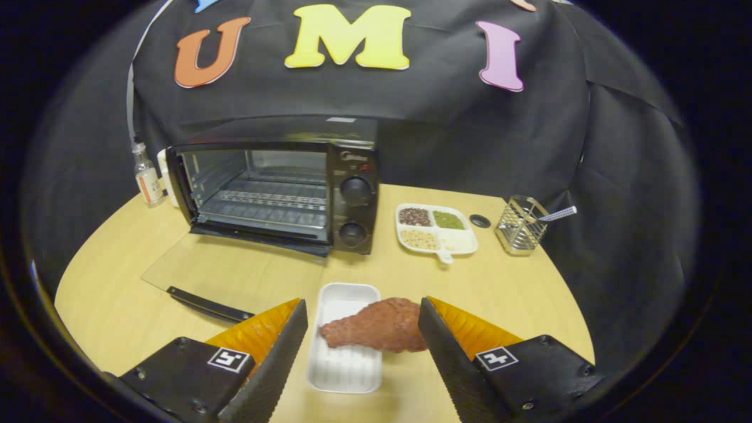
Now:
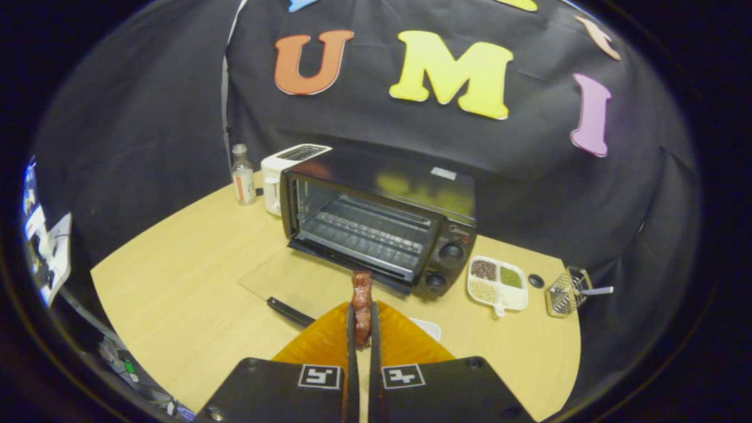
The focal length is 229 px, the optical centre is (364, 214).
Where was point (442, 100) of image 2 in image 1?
[338, 61]
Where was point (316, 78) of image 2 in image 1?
[213, 66]
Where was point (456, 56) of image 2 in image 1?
[351, 20]
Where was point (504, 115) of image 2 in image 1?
[405, 65]
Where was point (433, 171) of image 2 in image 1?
[330, 119]
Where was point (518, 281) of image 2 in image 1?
[459, 223]
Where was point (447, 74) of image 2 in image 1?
[343, 37]
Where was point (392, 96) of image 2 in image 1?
[288, 67]
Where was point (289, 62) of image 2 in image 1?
[189, 58]
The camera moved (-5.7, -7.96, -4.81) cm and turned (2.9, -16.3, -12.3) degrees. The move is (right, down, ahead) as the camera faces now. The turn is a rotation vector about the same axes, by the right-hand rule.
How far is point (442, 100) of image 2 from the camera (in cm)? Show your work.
In image 1: (338, 61)
Lens distortion: too large to triangulate
Depth by eye ~ 54.5 cm
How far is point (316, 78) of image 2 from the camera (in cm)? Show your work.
In image 1: (213, 66)
Lens distortion: too large to triangulate
Depth by eye ~ 61.1 cm
